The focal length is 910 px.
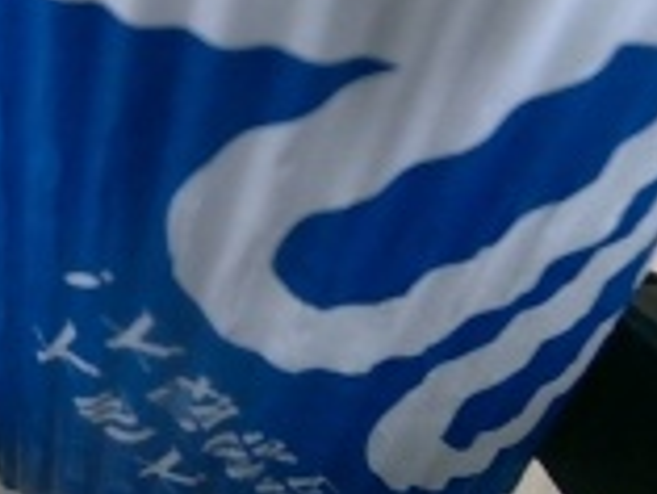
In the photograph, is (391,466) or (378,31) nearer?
(378,31)

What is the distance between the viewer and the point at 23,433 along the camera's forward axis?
0.223ft

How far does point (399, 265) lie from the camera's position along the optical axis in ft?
0.181

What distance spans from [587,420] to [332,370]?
42 mm

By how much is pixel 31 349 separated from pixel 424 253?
2.8cm

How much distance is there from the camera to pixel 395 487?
0.233ft

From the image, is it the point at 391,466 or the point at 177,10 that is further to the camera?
the point at 391,466

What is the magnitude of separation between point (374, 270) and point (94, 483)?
0.030 metres

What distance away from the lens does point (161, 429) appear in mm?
63

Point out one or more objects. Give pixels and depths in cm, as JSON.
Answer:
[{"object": "cup", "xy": [315, 169], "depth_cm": 5.0}]

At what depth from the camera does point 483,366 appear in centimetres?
6.5

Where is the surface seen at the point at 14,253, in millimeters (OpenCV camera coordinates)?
(-20, 0, 56)

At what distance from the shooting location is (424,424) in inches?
2.63

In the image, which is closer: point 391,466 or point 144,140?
point 144,140

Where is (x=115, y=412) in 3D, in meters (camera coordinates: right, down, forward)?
(-0.015, 0.012, 0.062)

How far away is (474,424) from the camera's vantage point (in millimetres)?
70

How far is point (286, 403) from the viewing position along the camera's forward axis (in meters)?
0.061
